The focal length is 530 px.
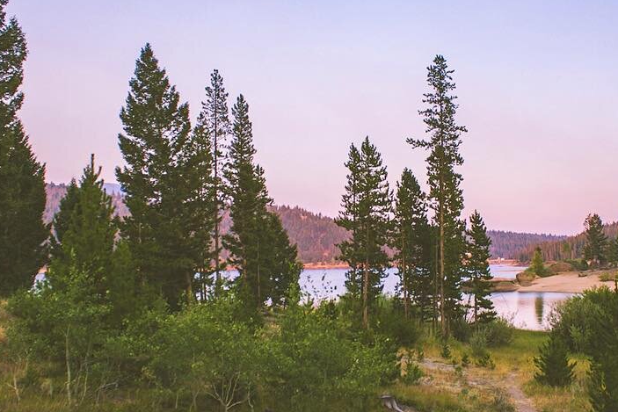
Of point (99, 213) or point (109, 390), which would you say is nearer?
point (109, 390)

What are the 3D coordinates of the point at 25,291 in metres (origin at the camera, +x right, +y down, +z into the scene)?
(-7.68, 2.35, 15.27)

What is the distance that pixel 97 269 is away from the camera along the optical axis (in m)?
17.7

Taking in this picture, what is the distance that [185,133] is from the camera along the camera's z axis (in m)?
37.6

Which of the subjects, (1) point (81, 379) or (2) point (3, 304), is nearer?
(1) point (81, 379)

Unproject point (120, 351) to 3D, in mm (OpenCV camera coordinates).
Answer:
(-5021, 3945, 14756)

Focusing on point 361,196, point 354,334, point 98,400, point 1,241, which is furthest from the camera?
point 361,196

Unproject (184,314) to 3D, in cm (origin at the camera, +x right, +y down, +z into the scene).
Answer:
(-341, 303, 1504)

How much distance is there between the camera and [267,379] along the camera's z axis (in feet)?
46.3

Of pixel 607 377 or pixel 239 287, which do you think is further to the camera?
pixel 239 287

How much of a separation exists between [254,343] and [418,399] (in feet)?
26.8

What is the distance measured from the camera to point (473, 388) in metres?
23.0

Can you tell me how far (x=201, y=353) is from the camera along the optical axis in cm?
1399

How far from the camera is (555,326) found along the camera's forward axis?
4023 cm

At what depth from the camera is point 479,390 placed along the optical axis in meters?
22.6

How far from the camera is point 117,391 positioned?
53.2 ft

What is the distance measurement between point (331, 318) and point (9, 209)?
65.8 feet

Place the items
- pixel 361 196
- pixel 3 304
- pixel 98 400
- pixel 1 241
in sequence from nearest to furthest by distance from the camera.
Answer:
pixel 98 400 → pixel 3 304 → pixel 1 241 → pixel 361 196

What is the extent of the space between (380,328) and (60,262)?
17.8 meters

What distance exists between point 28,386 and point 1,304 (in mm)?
10032

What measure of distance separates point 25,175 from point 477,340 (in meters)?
33.9

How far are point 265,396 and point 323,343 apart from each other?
4741mm

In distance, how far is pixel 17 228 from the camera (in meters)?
35.3
